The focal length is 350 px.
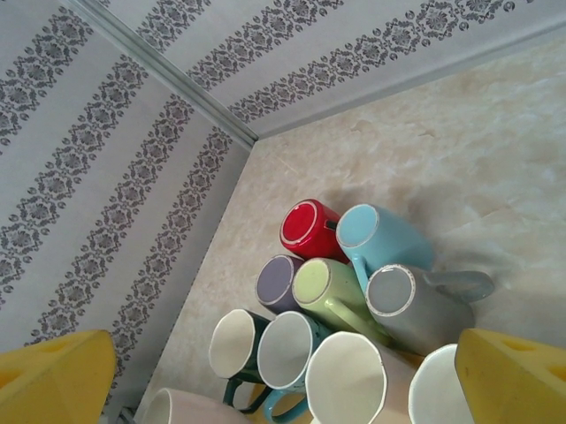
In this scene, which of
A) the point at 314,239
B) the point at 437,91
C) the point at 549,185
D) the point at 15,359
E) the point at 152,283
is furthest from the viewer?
the point at 152,283

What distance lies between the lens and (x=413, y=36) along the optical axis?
0.56 meters

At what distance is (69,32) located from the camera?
715 mm

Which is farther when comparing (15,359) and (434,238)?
(434,238)

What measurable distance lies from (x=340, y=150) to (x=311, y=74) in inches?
7.29

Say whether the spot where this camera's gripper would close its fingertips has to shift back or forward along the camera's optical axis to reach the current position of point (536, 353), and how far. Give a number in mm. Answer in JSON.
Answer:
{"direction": "back", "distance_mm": 19}

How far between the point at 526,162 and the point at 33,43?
86.4cm

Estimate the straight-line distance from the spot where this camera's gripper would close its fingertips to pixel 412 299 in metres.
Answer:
0.24

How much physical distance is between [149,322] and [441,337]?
2.201ft

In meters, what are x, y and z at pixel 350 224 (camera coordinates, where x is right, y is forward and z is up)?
(0.077, 0.400, -0.010)

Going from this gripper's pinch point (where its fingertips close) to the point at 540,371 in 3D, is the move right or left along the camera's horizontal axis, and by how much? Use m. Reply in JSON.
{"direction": "right", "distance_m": 0.050}

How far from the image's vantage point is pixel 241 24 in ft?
2.17

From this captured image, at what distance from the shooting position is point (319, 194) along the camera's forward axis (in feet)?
2.09

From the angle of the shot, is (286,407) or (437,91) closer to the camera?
(286,407)

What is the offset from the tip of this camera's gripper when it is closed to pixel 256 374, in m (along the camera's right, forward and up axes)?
(-0.033, 0.319, -0.155)

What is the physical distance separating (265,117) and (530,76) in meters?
0.59

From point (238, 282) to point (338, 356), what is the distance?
0.37 metres

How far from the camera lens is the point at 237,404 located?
1.727ft

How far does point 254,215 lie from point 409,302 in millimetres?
499

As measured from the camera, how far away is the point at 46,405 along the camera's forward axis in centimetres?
6.8

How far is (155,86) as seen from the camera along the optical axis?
0.83 m

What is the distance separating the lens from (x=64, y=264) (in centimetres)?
69.4

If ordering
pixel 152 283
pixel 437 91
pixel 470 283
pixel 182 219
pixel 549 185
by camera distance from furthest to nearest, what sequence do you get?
1. pixel 182 219
2. pixel 152 283
3. pixel 437 91
4. pixel 549 185
5. pixel 470 283

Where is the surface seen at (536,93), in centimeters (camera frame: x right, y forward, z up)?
(31.7, 43.1, 15.4)

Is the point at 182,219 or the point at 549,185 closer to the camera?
the point at 549,185

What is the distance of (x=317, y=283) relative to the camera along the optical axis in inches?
15.43

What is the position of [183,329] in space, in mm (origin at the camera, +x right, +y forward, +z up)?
(-212, 737, -241)
